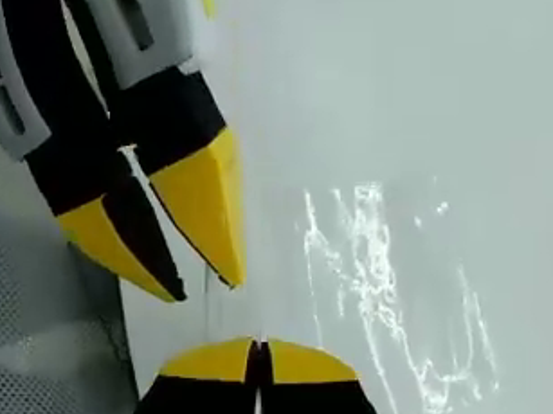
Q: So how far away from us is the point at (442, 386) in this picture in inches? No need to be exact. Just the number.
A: 8
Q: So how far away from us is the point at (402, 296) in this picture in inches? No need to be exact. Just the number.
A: 9
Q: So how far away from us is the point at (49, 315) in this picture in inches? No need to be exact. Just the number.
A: 8
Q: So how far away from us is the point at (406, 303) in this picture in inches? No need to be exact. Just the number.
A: 9
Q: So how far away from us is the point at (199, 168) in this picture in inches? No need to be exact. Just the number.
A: 4
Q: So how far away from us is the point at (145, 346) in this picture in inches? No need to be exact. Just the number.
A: 9
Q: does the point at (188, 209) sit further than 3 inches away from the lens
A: Yep.
